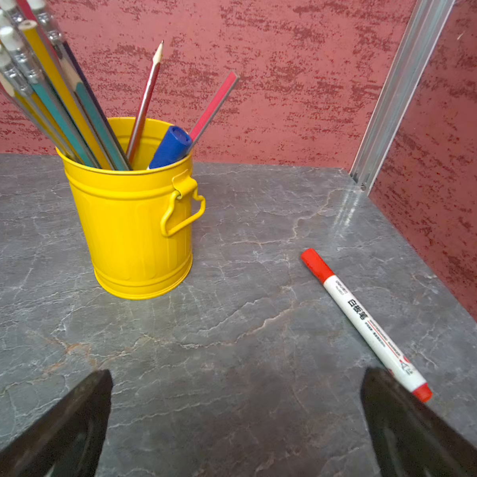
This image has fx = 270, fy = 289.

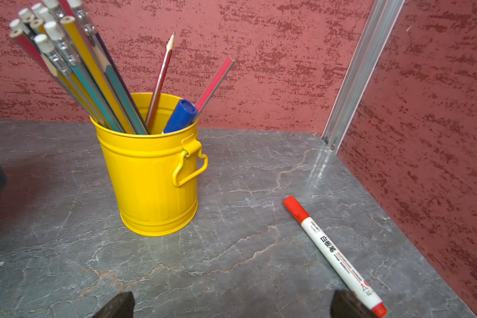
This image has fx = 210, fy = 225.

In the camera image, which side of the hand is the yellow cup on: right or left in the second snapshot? left
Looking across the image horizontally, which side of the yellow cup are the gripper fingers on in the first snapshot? right
